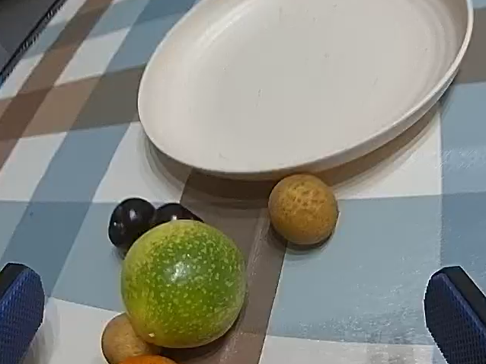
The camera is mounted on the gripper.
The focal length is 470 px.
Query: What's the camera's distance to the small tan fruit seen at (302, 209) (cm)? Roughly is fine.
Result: 18
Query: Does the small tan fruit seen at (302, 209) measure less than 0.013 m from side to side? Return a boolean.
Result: False
